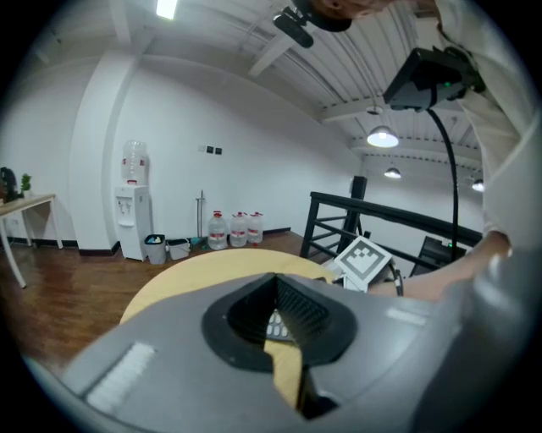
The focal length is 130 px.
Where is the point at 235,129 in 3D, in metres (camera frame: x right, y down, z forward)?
(-0.499, -1.191, 1.563)

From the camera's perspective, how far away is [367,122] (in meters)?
2.18

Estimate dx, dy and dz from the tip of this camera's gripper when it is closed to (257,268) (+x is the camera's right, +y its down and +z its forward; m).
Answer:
(-0.050, 0.116, 0.266)

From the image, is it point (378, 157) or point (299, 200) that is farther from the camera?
point (378, 157)

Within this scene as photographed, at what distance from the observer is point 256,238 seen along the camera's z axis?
1.99m

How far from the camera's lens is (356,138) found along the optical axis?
10.250 feet

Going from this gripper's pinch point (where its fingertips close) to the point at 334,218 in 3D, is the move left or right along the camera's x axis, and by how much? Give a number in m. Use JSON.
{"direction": "right", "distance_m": 0.600}

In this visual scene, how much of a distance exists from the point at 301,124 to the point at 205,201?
7.229 feet

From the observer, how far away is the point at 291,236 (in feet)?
8.25

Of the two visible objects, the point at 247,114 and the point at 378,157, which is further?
the point at 378,157

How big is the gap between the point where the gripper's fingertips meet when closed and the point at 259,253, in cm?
36.7

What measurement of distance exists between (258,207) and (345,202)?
1573mm

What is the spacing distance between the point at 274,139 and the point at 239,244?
5.902ft

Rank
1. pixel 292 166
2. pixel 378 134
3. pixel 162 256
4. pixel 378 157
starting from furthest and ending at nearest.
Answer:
pixel 378 157
pixel 292 166
pixel 378 134
pixel 162 256

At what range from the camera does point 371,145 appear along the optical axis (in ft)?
9.56

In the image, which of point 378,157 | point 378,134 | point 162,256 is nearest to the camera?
point 162,256

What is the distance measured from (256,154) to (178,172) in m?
1.13

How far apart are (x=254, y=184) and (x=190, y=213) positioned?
3.401 feet

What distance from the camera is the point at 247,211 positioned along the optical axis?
2.03m

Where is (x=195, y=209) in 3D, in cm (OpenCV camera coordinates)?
(-102.7, -6.6, 156.7)

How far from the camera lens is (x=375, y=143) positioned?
5.131 feet

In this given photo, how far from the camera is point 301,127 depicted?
2138mm

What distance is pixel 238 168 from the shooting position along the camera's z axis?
1.76m

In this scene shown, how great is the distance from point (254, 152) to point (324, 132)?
190.9 centimetres

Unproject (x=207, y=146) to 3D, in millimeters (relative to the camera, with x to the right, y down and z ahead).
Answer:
(-832, -878, 1433)

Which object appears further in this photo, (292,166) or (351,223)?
(292,166)

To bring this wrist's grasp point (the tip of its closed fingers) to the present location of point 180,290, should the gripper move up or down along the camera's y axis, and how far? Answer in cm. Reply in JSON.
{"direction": "down", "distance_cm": 12.3}
